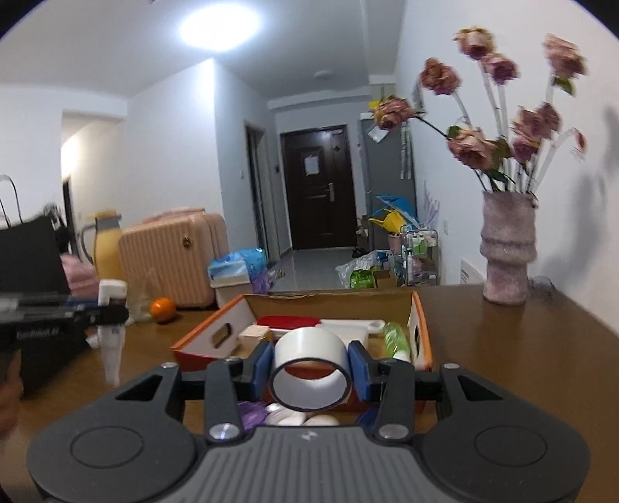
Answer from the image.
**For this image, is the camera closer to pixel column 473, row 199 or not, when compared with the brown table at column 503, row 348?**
No.

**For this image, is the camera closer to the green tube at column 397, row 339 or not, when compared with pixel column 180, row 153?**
Yes.

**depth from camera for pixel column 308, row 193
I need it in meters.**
About 4.853 m.

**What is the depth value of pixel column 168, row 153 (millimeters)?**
About 2759 mm.

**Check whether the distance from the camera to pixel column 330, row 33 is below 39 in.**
No.

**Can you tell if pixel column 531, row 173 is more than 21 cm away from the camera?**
Yes.

